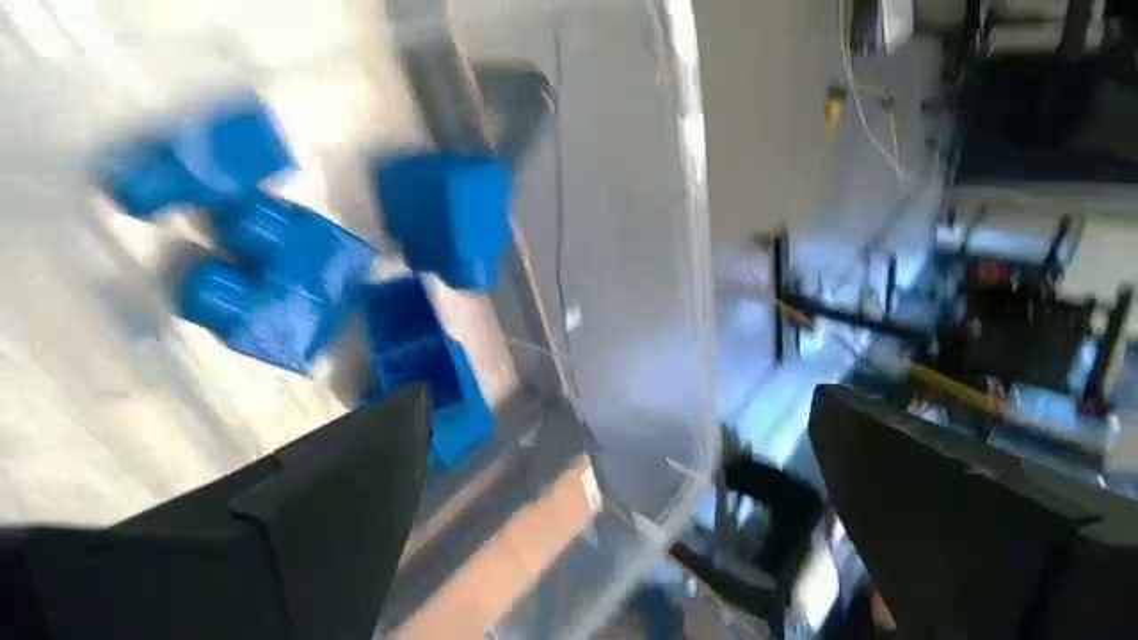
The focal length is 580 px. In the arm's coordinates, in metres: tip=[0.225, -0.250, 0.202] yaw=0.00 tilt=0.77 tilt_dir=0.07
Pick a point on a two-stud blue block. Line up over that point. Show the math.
Two-stud blue block: pixel (416, 354)
Spot straight below the gripper: (278, 266)
Error right in the image ≈ 0.064 m
Error up in the image ≈ -0.058 m
Image right, in the arm's axes = (cos(yaw), sin(yaw)) = (cos(0.00), sin(0.00)) = (1.000, 0.000)
Image up, in the arm's axes = (-sin(yaw), cos(yaw)) = (0.000, 1.000)
Move = error right × image right + error up × image up = 0.064 × (1.000, 0.000) + (-0.058) × (0.000, 1.000) = (0.064, -0.058) m
Goal = tip + move = (0.225, -0.250) + (0.064, -0.058) = (0.289, -0.308) m
Length of the move = √(0.064² + (-0.058)²) = 0.086 m
Lined up already (within 0.02 m)? 0.086 ≥ 0.02, so no
